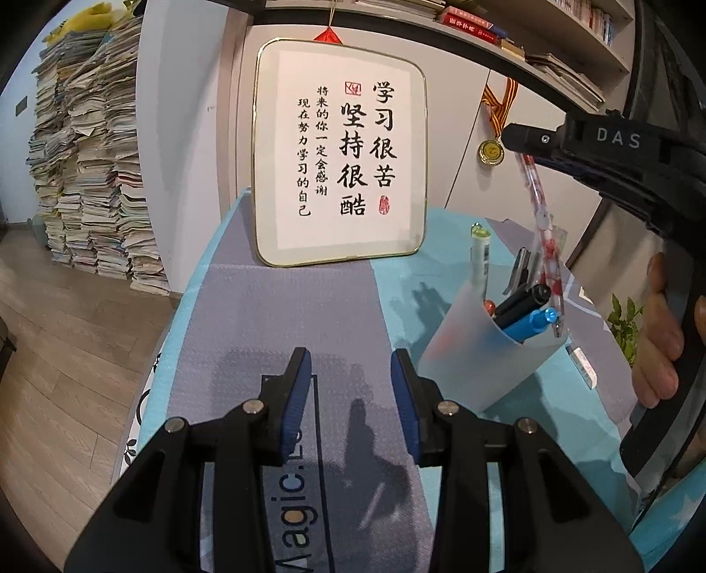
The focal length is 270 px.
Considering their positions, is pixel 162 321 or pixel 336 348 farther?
pixel 162 321

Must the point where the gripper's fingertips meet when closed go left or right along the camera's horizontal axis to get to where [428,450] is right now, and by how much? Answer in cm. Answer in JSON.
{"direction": "right", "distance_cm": 2.0}

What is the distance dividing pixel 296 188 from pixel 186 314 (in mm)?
149

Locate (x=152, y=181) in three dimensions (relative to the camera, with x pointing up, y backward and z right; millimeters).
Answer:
(260, -483, -491)

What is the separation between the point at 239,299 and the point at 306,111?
0.18 m

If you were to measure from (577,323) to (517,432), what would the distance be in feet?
1.16

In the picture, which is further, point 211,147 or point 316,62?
point 211,147

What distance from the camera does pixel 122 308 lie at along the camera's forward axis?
716 millimetres

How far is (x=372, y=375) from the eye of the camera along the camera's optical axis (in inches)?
7.57

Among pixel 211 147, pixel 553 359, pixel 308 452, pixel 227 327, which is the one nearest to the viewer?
pixel 308 452

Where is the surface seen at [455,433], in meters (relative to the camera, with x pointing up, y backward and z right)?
(-0.041, -0.064, 0.028)

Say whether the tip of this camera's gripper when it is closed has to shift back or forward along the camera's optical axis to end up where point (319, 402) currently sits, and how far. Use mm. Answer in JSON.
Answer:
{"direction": "forward", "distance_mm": 39}

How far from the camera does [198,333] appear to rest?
184mm

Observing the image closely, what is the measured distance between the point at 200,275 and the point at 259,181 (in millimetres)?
104

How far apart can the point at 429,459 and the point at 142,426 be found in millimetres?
178

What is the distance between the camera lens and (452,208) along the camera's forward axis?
0.62 metres

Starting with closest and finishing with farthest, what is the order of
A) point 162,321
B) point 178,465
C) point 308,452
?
point 178,465 → point 308,452 → point 162,321

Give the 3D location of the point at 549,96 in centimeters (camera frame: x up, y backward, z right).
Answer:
(47.2, -40.3, 48.0)

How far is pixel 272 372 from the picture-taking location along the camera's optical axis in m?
0.18

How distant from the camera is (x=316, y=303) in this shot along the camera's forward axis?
0.764ft

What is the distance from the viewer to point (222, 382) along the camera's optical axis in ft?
0.53

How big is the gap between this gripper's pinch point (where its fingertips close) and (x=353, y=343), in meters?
0.08

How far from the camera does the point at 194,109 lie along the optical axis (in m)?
0.39

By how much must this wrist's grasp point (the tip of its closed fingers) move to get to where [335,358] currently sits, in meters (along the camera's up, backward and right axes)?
(-0.018, -0.067, -0.014)

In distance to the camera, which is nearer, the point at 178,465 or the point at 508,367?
the point at 178,465

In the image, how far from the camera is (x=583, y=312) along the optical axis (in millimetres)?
307

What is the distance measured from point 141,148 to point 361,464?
28.38 inches
